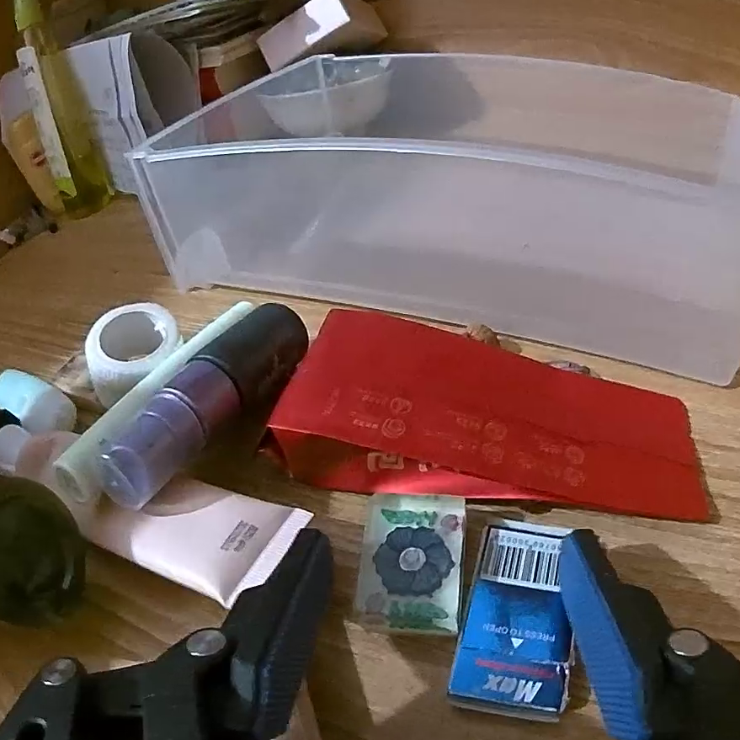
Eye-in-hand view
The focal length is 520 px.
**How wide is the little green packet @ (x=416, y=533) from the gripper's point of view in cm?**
2.5 cm.

